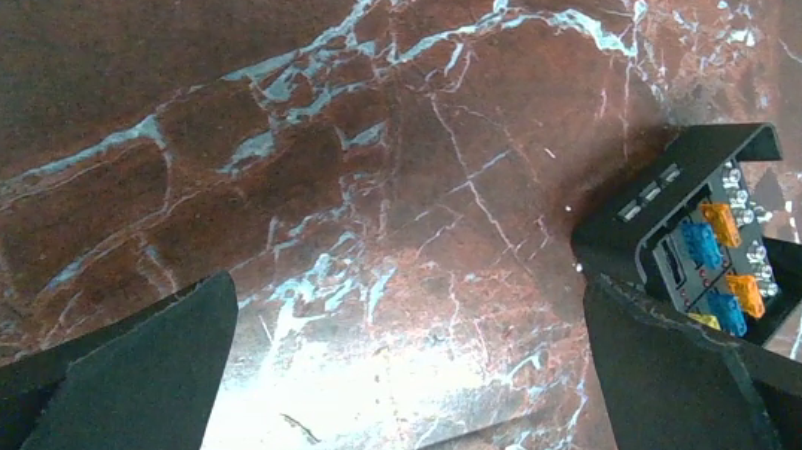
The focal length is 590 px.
Operator: How far in the gripper's pointing direction does the thin yellow fuse at (716, 213) lie beyond the fingertips? Roughly is fine. Write numbers in words.
Robot: Six centimetres
Operator: gripper to the thin yellow fuse at (716, 213): go left or go right?
Robot: Right
